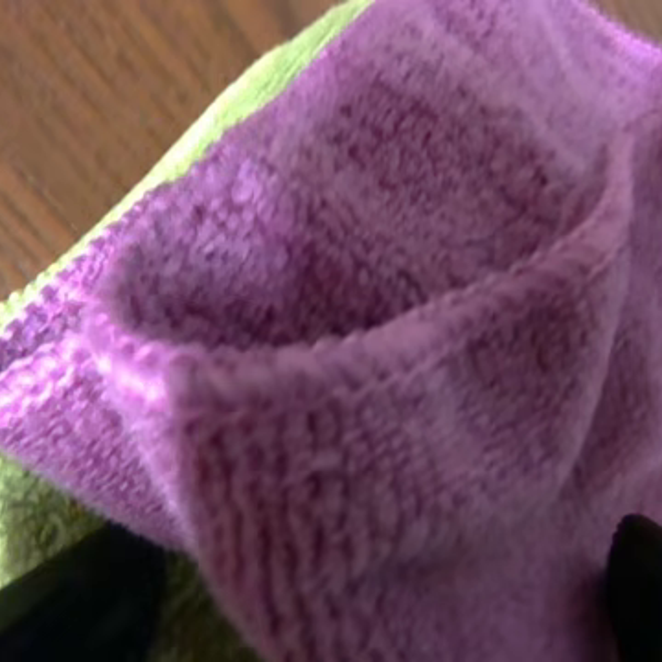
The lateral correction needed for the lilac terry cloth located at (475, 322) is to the right.
